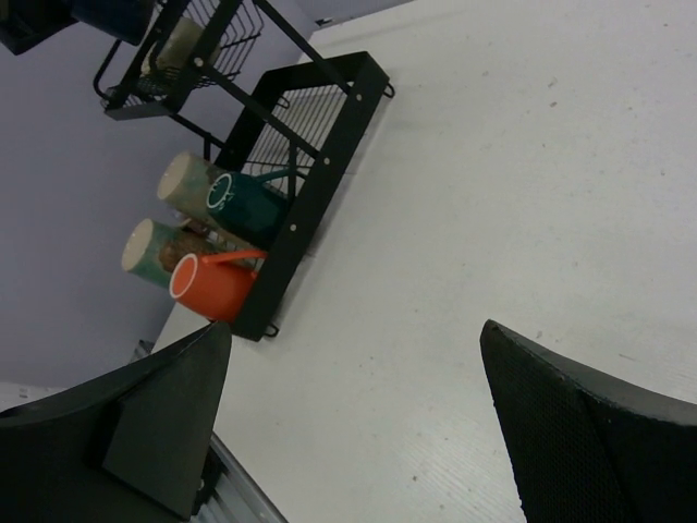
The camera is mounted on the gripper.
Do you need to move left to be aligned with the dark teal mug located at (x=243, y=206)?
Yes.

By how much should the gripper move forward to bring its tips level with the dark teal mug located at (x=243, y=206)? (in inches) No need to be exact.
12 inches.

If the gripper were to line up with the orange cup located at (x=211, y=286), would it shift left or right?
Left.

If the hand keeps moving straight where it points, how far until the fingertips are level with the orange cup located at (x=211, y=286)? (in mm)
223 millimetres.

